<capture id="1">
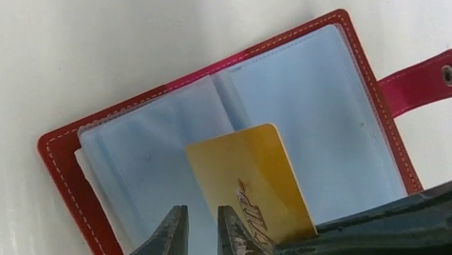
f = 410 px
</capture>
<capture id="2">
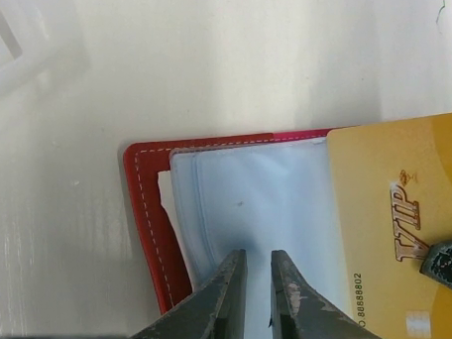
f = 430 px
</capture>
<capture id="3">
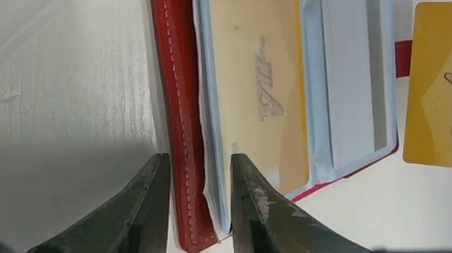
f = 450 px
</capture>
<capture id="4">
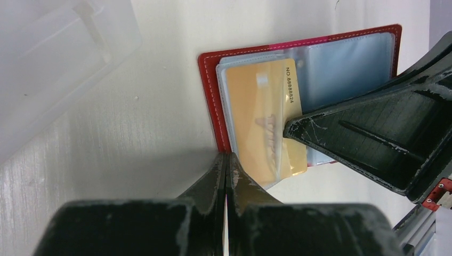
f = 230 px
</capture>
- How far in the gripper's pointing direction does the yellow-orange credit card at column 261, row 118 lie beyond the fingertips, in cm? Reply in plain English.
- Approximately 2.1 cm.
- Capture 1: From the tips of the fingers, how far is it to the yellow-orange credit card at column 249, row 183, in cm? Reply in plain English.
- I estimate 2.1 cm.
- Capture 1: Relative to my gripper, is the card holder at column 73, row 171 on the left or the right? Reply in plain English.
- Left, no doubt.
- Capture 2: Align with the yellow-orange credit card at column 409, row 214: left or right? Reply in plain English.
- Right, that's it.
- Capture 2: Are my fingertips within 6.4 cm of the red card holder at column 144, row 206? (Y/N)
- Y.
